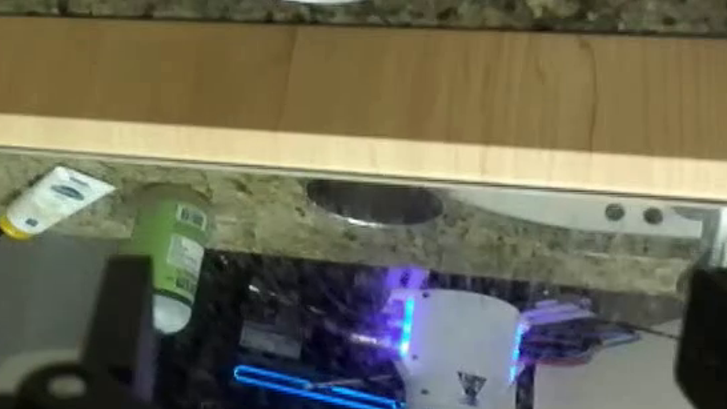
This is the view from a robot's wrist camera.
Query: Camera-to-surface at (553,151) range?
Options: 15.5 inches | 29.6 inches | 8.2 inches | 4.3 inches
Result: 15.5 inches
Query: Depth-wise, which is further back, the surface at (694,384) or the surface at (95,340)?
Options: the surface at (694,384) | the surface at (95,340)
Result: the surface at (694,384)
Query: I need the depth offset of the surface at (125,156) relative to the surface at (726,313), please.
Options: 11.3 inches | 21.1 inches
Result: 11.3 inches
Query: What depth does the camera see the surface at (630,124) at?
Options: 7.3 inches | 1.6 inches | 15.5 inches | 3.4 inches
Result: 15.5 inches
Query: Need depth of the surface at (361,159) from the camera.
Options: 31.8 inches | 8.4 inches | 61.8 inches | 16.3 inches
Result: 16.3 inches
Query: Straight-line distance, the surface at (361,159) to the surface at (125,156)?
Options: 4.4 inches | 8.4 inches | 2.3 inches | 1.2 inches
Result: 4.4 inches
